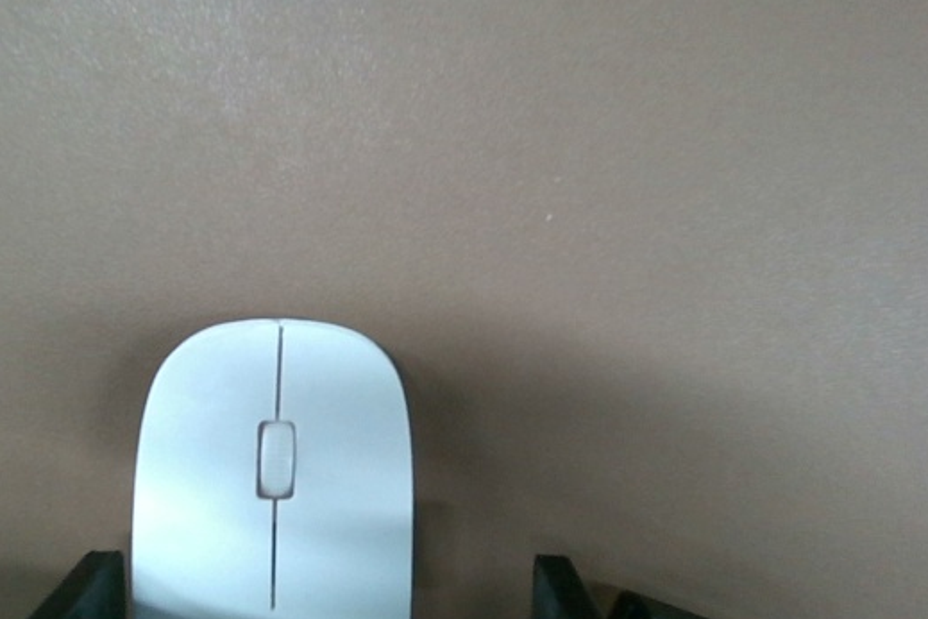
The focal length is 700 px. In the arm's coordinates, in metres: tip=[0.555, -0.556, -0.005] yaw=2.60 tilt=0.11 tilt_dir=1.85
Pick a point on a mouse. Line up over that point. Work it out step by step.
Mouse: at (274, 525)
Spot straight below the gripper: (330, 570)
Offset right in the image ≈ -0.012 m
Offset up in the image ≈ 0.021 m
Image right, in the arm's axes = (cos(yaw), sin(yaw)) = (cos(2.60), sin(2.60)) = (-0.857, 0.516)
Image up, in the arm's axes = (-sin(yaw), cos(yaw)) = (-0.516, -0.857)
Move = offset right · image right + offset up · image up = -0.012 · (-0.857, 0.516) + 0.021 · (-0.516, -0.857) = (-0.001, -0.024) m
Target = tip + move = (0.555, -0.556) + (-0.001, -0.024) = (0.554, -0.580) m
Distance to move = √((-0.001)² + (-0.024)²) = 0.024 m
Lined up to begin with (within 0.02 m)? 0.024 ≥ 0.02, so no
